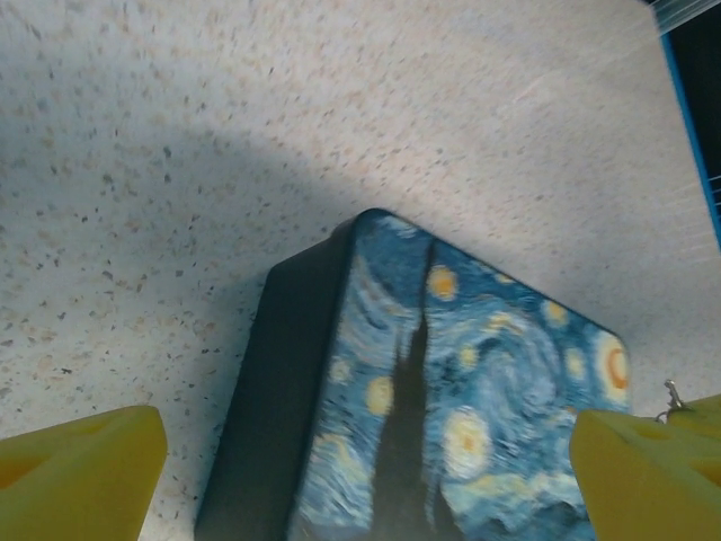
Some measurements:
Check whether the distance from the camera to the spot at <646, 370> is below 200 mm. Answer yes or no. no
How distant is the spot at <646, 370> from the spot at <233, 104>? 401 mm
90 mm — is the spot at <233, 104> closer than that to the camera? Answer yes or no. no
